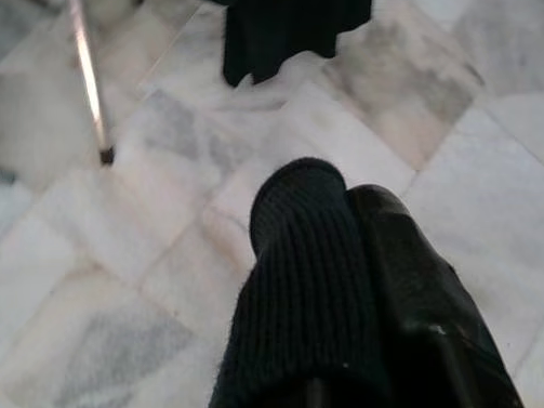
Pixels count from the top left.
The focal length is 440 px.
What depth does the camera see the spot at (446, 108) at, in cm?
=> 94.0cm
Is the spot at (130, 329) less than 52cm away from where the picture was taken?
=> no
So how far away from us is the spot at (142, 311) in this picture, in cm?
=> 75.3cm
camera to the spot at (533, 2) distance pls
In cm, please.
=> 108.6cm
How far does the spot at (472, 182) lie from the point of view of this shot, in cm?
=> 87.0cm
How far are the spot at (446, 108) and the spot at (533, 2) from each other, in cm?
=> 42.3cm
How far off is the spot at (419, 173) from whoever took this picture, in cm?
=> 87.3cm
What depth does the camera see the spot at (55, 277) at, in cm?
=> 77.7cm
